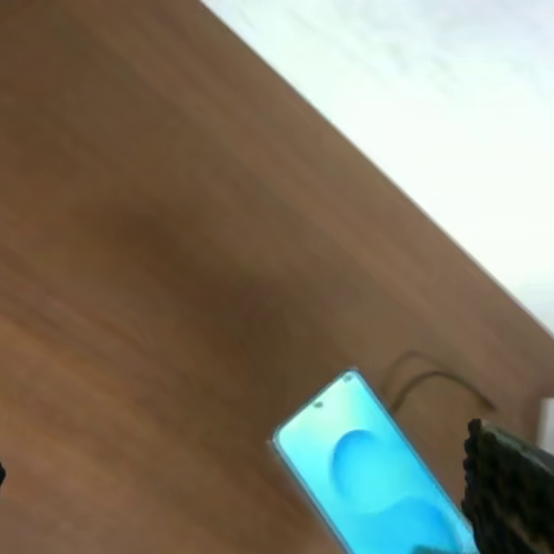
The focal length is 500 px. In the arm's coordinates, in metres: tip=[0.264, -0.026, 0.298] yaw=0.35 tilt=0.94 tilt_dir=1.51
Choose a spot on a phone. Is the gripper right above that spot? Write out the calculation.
Phone: pixel (390, 513)
Spot straight below the gripper: (19, 469)
Offset right in the picture ≈ 0.156 m
Offset up in the picture ≈ -0.021 m
Picture right, in the arm's axes = (cos(yaw), sin(yaw)) = (cos(0.35), sin(0.35)) = (0.939, 0.343)
Picture up, in the arm's axes = (-sin(yaw), cos(yaw)) = (-0.343, 0.939)
Move = offset right × picture right + offset up × picture up = 0.156 × (0.939, 0.343) + (-0.021) × (-0.343, 0.939) = (0.154, 0.034) m
Goal = tip + move = (0.264, -0.026) + (0.154, 0.034) = (0.418, 0.008) m
Length of the move = √(0.154² + 0.034²) = 0.158 m
Lined up (within 0.02 m)? 0.158 ≥ 0.02, so no
